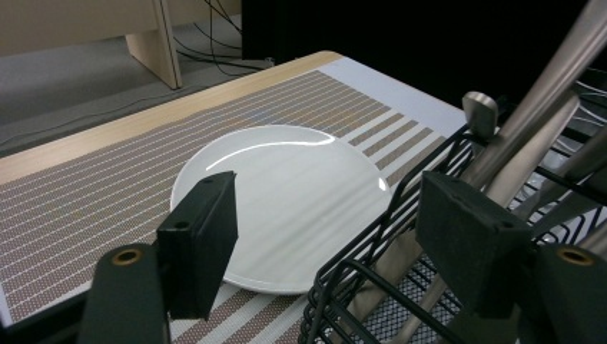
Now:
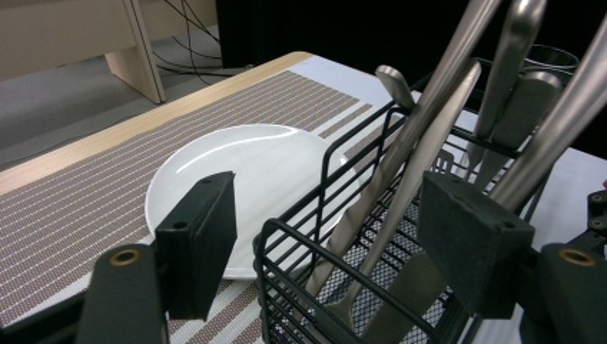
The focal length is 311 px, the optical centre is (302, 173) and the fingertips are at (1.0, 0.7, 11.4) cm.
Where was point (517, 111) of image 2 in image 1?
out of view
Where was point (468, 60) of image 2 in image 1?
[567, 92]
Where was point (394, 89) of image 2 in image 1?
[475, 116]
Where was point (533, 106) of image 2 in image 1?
out of view
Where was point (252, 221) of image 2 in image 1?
[281, 228]
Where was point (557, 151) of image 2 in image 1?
out of view
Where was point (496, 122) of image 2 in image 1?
[598, 167]
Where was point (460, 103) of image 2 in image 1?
[549, 139]
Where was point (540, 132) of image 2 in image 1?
out of view
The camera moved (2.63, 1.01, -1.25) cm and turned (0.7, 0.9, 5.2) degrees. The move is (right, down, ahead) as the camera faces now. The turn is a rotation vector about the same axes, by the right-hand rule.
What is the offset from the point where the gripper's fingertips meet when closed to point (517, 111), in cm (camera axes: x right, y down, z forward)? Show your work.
Match in image 1: out of view, so can't triangulate
Depth ≈ 11.4 cm
Right of the camera = (x - centre x) * depth / focal length = (517 - 302) * 11.4 / 311 = 7.9 cm
Down from the camera = (y - centre y) * depth / focal length = (111 - 173) * 11.4 / 311 = -2.3 cm
Offset = (right, down, depth) - fingertips = (7.9, -2.3, 11.4) - (1.0, 0.7, 11.4) = (6.9, -3.0, 0.0) cm
Between the fingers? no
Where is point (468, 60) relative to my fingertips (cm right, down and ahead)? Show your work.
Match in image 1: (567, 92)
Lens distortion: small
Corrected for the turn = (567, 92) rotated by (-0.7, -0.9, -5.2) degrees = (550, 74)
Parallax in x = 550 - 468 = 82 px
Pixels from centre = 550 - 302 = 248 px
Depth = (focal length * move right - pixels from centre * move ahead) / parallax = (311 * 2.63 - 248 * (-1.25)) / 82 = (817.93 - (-310)) / 82 = 1127.93 / 82 = 13.8 cm
Right of the camera = (x - centre x) * depth / focal length = (468 - 302) * 13.8 / 311 = 7.4 cm
Down from the camera = (y - centre y) * depth / focal length = (60 - 173) * 13.8 / 311 = -5.0 cm
Offset = (right, down, depth) - fingertips = (7.4, -5.0, 13.8) - (1.0, 0.7, 11.4) = (6.4, -5.7, 2.4) cm
Between the fingers? no
